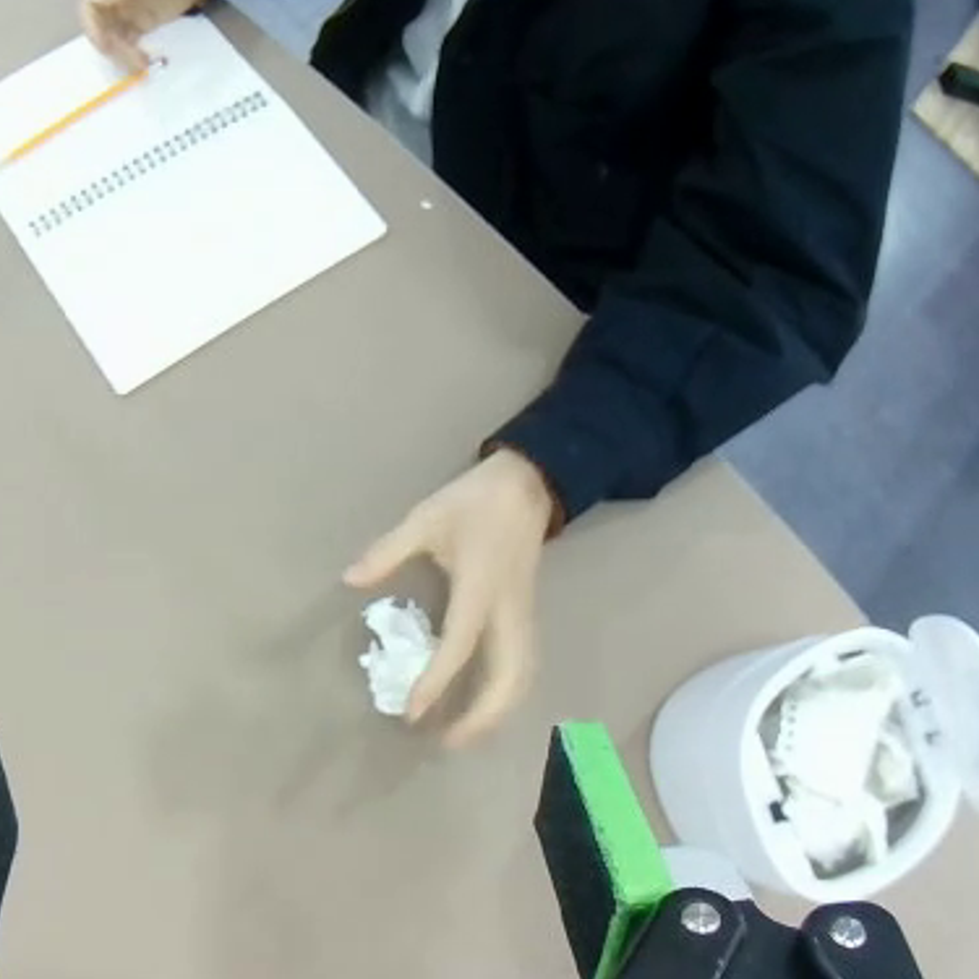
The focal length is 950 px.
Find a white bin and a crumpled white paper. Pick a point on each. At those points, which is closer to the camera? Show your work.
White bin: at (828, 779), depth ≈ 43.2 cm
Crumpled white paper: at (398, 653), depth ≈ 53.2 cm
Compare the depths: 43.2 < 53.2
Closer to the camera: white bin
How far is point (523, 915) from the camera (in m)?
0.531
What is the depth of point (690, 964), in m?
0.085
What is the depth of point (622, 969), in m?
0.086
